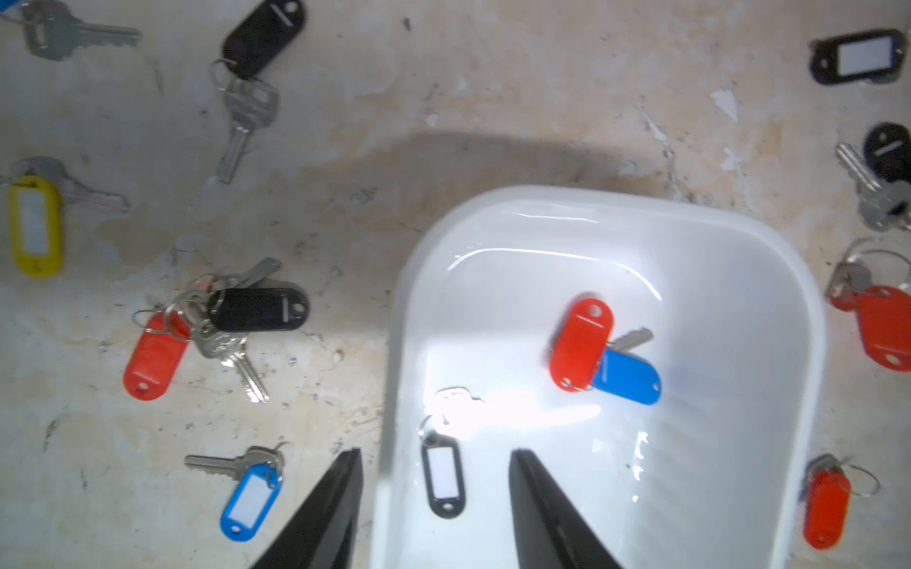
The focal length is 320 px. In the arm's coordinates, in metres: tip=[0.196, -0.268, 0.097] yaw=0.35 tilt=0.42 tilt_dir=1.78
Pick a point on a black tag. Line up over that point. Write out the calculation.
Black tag: pixel (276, 20)
Spot straight below the gripper: (436, 373)
Error right in the picture ≈ -0.079 m
Error up in the picture ≈ 0.171 m
Picture right, in the arm's axes = (cos(yaw), sin(yaw)) = (cos(0.35), sin(0.35)) = (0.939, 0.343)
Picture up, in the arm's axes = (-sin(yaw), cos(yaw)) = (-0.343, 0.939)
Move = error right × picture right + error up × picture up = -0.079 × (0.939, 0.343) + 0.171 × (-0.343, 0.939) = (-0.133, 0.133) m
Goal = tip + move = (0.196, -0.268) + (-0.133, 0.133) = (0.063, -0.135) m
Length of the move = √((-0.133)² + 0.133²) = 0.188 m
Lined up already (within 0.02 m)? 0.188 ≥ 0.02, so no
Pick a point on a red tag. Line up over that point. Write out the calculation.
Red tag: pixel (580, 346)
Spot straight below the gripper: (436, 373)
Error right in the picture ≈ 0.076 m
Error up in the picture ≈ 0.016 m
Picture right, in the arm's axes = (cos(yaw), sin(yaw)) = (cos(0.35), sin(0.35)) = (0.939, 0.343)
Picture up, in the arm's axes = (-sin(yaw), cos(yaw)) = (-0.343, 0.939)
Move = error right × picture right + error up × picture up = 0.076 × (0.939, 0.343) + 0.016 × (-0.343, 0.939) = (0.066, 0.041) m
Goal = tip + move = (0.196, -0.268) + (0.066, 0.041) = (0.262, -0.227) m
Length of the move = √(0.066² + 0.041²) = 0.078 m
Lined up already (within 0.02 m)? 0.078 ≥ 0.02, so no
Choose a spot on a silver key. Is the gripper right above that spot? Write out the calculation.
Silver key: pixel (251, 97)
Spot straight below the gripper: (436, 373)
Error right in the picture ≈ -0.095 m
Error up in the picture ≈ 0.137 m
Picture right, in the arm's axes = (cos(yaw), sin(yaw)) = (cos(0.35), sin(0.35)) = (0.939, 0.343)
Picture up, in the arm's axes = (-sin(yaw), cos(yaw)) = (-0.343, 0.939)
Move = error right × picture right + error up × picture up = -0.095 × (0.939, 0.343) + 0.137 × (-0.343, 0.939) = (-0.136, 0.096) m
Goal = tip + move = (0.196, -0.268) + (-0.136, 0.096) = (0.060, -0.172) m
Length of the move = √((-0.136)² + 0.096²) = 0.166 m
Lined up (within 0.02 m)? 0.166 ≥ 0.02, so no
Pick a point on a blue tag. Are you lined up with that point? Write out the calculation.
Blue tag: pixel (254, 496)
Spot straight below the gripper: (436, 373)
Error right in the picture ≈ -0.103 m
Error up in the picture ≈ -0.067 m
Picture right, in the arm's axes = (cos(yaw), sin(yaw)) = (cos(0.35), sin(0.35)) = (0.939, 0.343)
Picture up, in the arm's axes = (-sin(yaw), cos(yaw)) = (-0.343, 0.939)
Move = error right × picture right + error up × picture up = -0.103 × (0.939, 0.343) + (-0.067) × (-0.343, 0.939) = (-0.074, -0.098) m
Goal = tip + move = (0.196, -0.268) + (-0.074, -0.098) = (0.122, -0.366) m
Length of the move = √((-0.074)² + (-0.098)²) = 0.123 m
Lined up (within 0.02 m)? 0.123 ≥ 0.02, so no
